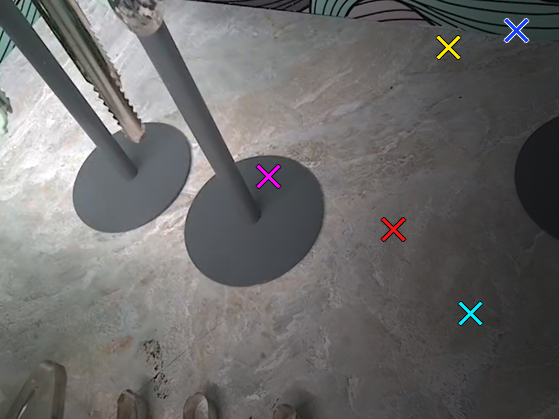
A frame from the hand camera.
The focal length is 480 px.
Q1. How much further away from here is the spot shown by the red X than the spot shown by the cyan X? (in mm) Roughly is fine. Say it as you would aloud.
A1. Fifty-eight millimetres

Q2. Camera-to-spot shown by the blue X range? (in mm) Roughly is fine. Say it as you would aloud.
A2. Five hundred thirty-three millimetres

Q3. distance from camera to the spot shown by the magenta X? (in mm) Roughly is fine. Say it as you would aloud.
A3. Four hundred ninety-six millimetres

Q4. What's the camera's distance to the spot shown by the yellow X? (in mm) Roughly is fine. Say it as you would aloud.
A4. Five hundred thirty-four millimetres

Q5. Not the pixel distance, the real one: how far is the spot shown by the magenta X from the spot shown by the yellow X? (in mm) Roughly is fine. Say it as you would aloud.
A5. Two hundred thirty-six millimetres

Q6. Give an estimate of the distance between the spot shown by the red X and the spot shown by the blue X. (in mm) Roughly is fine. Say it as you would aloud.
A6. Two hundred sixty-six millimetres

